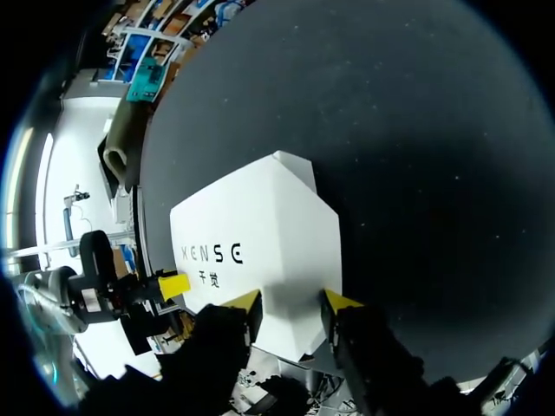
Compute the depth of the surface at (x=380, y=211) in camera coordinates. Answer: 112 millimeters
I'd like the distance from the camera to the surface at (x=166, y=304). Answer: 1100 millimeters
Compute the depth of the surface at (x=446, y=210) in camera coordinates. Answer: 85 millimeters
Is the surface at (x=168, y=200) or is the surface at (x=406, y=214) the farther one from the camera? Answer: the surface at (x=168, y=200)
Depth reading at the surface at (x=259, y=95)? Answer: 165 millimeters
